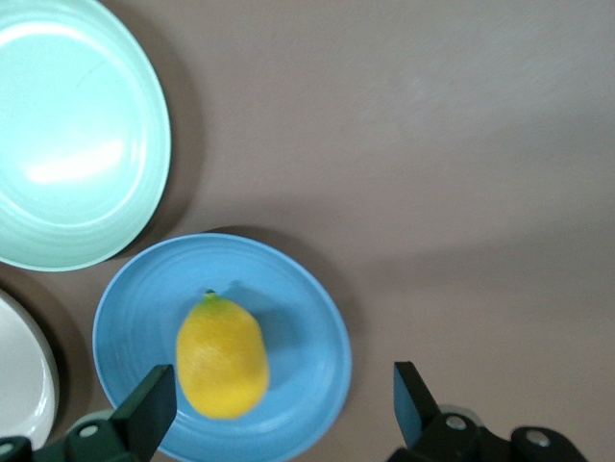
Tell me the sideways distance I'd have to cover to line up with the lemon. Use inches. Digits only. Count right as positive.
Answer: -1.7
Fingertips: closer than 8 inches to the plate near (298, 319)? (yes/no)
Answer: Yes.
The lemon — depth in inches? Digits only.
Answer: 9.2
